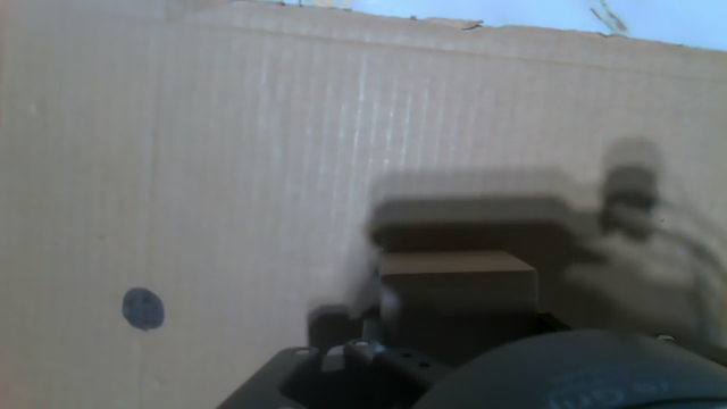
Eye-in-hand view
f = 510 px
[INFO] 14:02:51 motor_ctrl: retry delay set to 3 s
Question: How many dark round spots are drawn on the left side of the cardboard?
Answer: There is one dark round spot.

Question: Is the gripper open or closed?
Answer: The gripper's fingers are mostly hidden at the bottom edge, so it isn't clear whether it is open or closed.

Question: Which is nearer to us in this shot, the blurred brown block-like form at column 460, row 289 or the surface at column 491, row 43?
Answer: The blurred brown block-like form at column 460, row 289.

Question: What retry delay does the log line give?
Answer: 3 s

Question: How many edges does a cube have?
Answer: A cube has twelve edges.

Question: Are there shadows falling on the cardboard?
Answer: Yes, there are.

